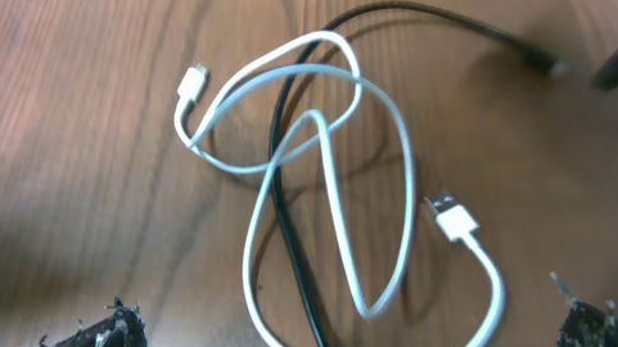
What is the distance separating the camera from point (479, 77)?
0.244 metres

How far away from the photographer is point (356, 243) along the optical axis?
0.637ft

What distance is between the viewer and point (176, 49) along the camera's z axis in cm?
26.3

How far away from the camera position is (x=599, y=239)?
0.189 meters

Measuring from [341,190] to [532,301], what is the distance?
4.03 inches

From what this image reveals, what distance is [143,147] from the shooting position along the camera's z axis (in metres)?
0.228

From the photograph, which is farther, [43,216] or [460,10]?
[460,10]

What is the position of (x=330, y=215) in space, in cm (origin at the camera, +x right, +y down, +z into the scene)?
(1.1, 2.0, 20.2)

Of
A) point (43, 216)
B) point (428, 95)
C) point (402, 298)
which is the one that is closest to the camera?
point (402, 298)

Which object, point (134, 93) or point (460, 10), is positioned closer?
point (134, 93)

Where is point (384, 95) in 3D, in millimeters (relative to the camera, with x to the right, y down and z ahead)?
(44, -44, 238)

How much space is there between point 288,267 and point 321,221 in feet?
0.090

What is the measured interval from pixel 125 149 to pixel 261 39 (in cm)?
10.5

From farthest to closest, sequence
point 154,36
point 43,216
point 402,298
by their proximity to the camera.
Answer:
point 154,36 → point 43,216 → point 402,298

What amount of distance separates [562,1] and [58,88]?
325 millimetres

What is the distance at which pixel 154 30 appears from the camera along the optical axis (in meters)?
0.273

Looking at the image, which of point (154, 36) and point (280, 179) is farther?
point (154, 36)

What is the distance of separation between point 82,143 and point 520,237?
22.9 cm

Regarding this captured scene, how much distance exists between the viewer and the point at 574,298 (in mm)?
175

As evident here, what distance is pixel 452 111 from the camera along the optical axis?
0.762 ft

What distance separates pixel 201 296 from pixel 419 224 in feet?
0.347

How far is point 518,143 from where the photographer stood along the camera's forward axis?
219 mm

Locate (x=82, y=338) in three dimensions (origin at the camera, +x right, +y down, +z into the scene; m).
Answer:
(-0.042, 0.031, 0.079)
